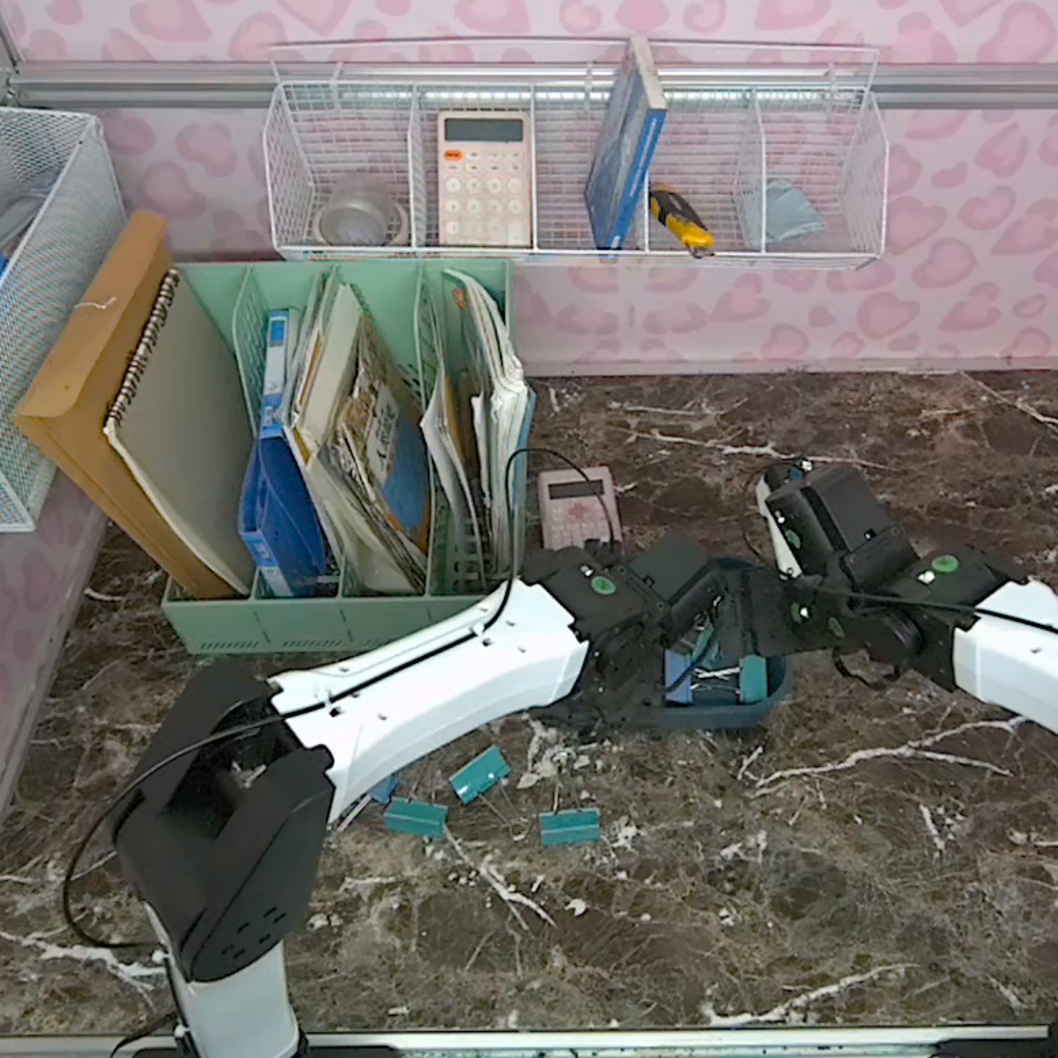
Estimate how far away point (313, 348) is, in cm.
89.0
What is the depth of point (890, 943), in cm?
82.3
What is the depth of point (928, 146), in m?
1.046
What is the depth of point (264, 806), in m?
0.449
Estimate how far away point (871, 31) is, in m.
0.963
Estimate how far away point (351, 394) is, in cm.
89.9
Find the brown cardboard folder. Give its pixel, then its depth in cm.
(67, 413), 75.0 cm
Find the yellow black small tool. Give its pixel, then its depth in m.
(690, 231), 0.941 m
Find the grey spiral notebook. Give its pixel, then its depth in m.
(186, 439), 0.866 m
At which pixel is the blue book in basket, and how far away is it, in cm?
(634, 117), 86.9 cm
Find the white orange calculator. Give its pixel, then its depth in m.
(485, 158), 0.955 m
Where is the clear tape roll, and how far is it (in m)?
(345, 217), 0.978 m
